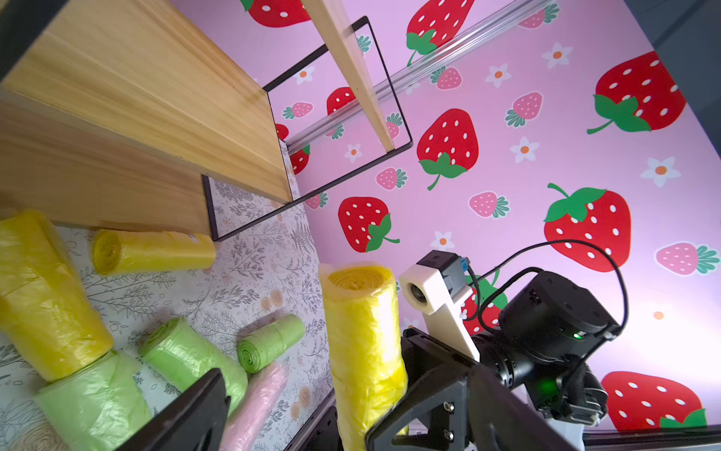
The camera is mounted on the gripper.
Input: From the wrist camera, does the light green roll seen at (176, 351) show up left or right of the gripper?
Output: Left
Input: How far ahead of the fingertips, in the direction they point, is the yellow roll seen at (58, 304)?
Output: ~106 mm
Input: how far do the fingers have to go forward to get to the light green roll seen at (176, 351)
Output: ~143 mm
Input: Determine if the yellow roll seen at (58, 304) is positioned left of the end effector.
Output: Yep
